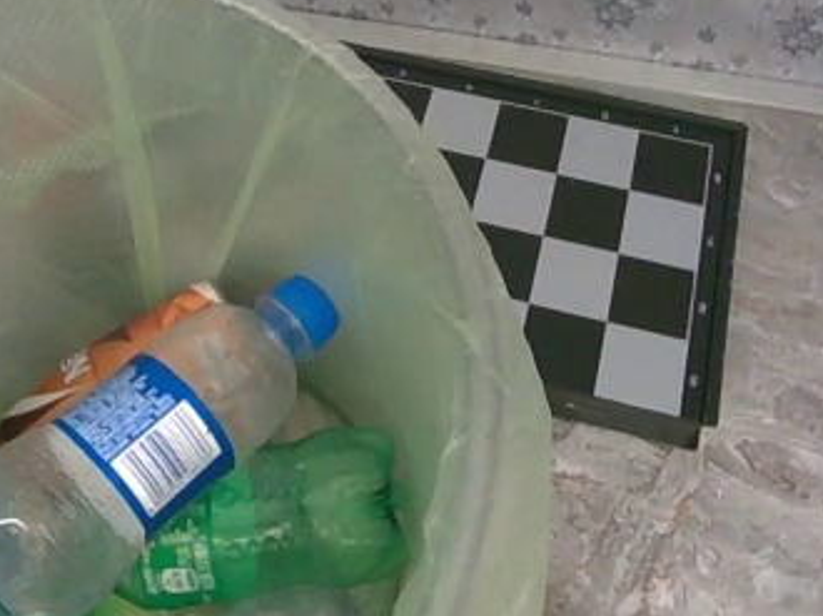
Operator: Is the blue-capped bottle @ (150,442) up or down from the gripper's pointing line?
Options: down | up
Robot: down
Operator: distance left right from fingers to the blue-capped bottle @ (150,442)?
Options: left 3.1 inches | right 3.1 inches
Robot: left 3.1 inches
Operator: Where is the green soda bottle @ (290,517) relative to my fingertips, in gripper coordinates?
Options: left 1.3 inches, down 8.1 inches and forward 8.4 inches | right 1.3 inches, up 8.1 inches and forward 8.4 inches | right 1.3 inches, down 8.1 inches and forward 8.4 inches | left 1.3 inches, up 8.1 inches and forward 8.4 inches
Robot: left 1.3 inches, down 8.1 inches and forward 8.4 inches
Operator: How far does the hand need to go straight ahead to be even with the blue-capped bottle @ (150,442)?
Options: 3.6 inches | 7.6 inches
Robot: 7.6 inches
